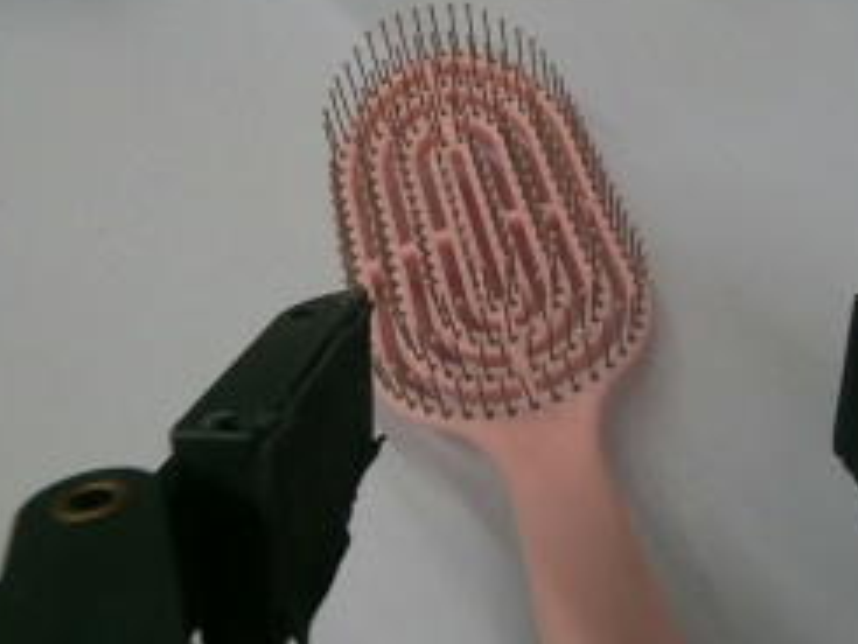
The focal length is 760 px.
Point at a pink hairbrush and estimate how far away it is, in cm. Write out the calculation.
Location: (492, 257)
Edges: (388, 404), (650, 327)
Span in the image = √((650 − 388)² + (404 − 327)²) = 273 px
Actual span ≈ 6.4 cm
Distance from the camera = focal length × actual span ÷ span in the image = 760 × 6.4 ÷ 273 = 17.8 cm
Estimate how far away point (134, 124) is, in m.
0.252
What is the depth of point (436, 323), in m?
0.181
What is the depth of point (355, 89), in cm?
25.0
